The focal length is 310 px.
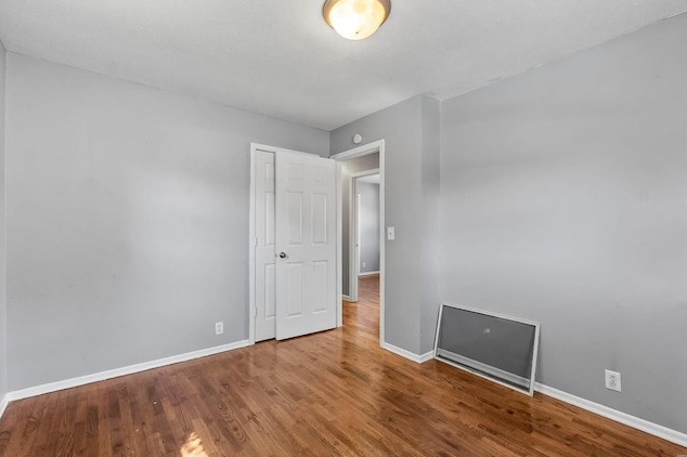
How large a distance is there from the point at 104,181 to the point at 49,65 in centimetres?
93

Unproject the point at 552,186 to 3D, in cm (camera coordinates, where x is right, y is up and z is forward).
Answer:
(160, 32, 241)

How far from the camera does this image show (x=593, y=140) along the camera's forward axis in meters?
2.21

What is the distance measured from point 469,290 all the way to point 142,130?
131 inches

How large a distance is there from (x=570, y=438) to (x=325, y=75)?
3.07 metres

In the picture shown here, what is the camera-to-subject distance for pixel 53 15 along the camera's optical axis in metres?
1.91

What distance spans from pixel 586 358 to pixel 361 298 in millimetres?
3793

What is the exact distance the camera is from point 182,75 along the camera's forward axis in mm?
2639

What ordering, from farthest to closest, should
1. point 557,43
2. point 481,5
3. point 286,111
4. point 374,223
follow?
point 374,223 > point 286,111 > point 557,43 > point 481,5

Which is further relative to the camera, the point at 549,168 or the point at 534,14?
the point at 549,168

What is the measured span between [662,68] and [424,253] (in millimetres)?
2050

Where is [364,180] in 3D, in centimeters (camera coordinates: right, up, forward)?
(56, 127, 824)

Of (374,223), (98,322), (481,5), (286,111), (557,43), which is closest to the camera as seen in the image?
(481,5)

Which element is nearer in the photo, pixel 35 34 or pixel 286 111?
pixel 35 34

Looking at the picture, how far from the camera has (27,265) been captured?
233 cm

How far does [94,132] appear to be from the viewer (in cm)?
259

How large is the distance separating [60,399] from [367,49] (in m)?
3.42

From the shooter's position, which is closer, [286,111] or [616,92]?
[616,92]

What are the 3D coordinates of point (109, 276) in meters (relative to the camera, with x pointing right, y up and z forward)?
(-1.97, -0.41, 2.64)

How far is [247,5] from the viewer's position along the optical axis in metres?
1.81

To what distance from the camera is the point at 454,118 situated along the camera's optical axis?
10.1 ft

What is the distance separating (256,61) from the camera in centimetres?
241

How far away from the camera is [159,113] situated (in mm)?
2898
